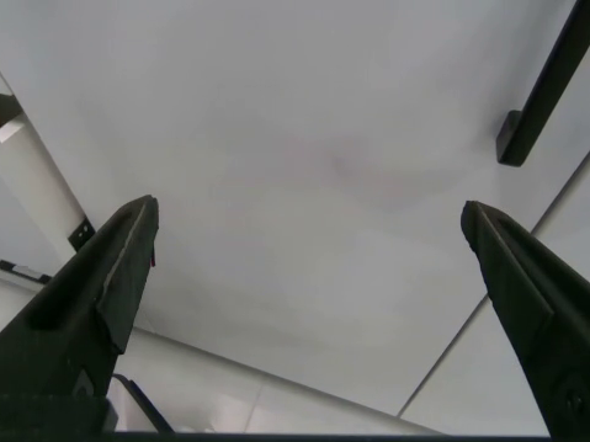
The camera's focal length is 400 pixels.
* **camera-to-white cabinet door @ (297, 160) distance (cm):** 29
* **line length the point at (341, 355) to the white cabinet door @ (297, 160) (cm):** 29
* **depth reading for the point at (393, 276) (cm):** 35
* **shallower of the point at (281, 91) and the point at (394, 248):** point at (281, 91)
* **the point at (73, 139) distance to camera (cm):** 36
* **Euclidean the point at (588, 342)–the point at (281, 91) (cm):** 21
* **estimated depth of the point at (341, 198) (cm):** 30
* **distance camera to the point at (588, 342) (cm):** 7
